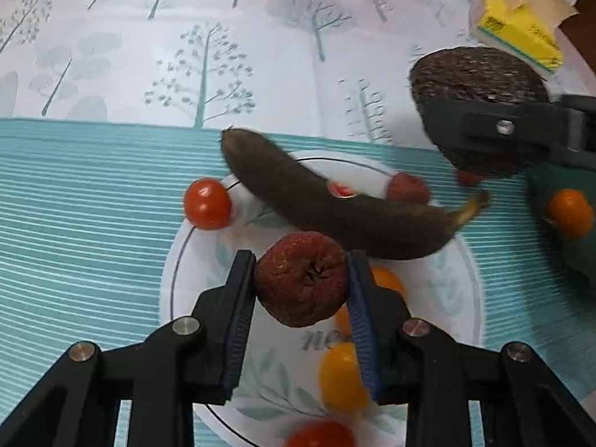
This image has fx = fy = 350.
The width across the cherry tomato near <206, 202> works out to 2.6 cm.
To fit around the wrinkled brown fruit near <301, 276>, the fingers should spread 2.8 cm.
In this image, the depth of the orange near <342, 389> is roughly 13.9 cm.
